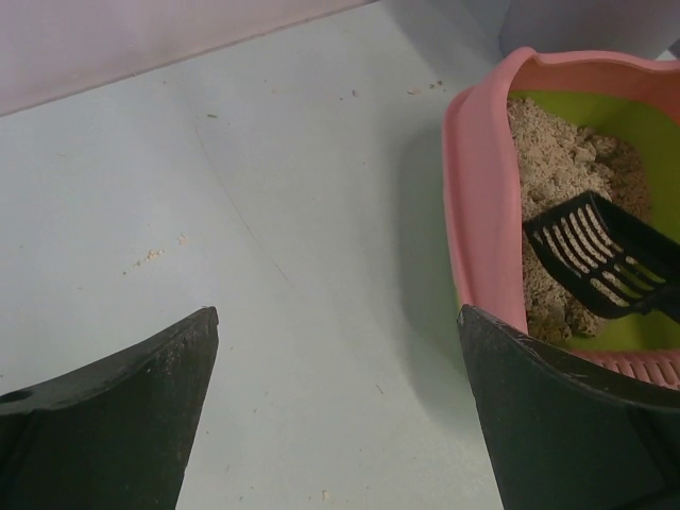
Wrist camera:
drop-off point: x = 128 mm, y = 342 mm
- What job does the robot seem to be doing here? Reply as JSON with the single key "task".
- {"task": "cleaning a litter tray with a scoop"}
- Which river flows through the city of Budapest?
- The Danube flows through Budapest.
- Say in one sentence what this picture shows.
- Two dark gripper fingers reach over a pale, crumb-strewn surface beside a pink and green tray that holds beige litter and a black slotted scoop.
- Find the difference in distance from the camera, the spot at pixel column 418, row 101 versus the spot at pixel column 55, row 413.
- 46.7 cm
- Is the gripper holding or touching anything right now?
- No, its two dark fingers are open with nothing between them.
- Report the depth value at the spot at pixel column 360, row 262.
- 44.4 cm
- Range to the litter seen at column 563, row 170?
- 45.7 cm
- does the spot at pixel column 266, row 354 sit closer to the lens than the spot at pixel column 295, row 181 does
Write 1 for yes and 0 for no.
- 1
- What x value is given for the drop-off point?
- 128 mm
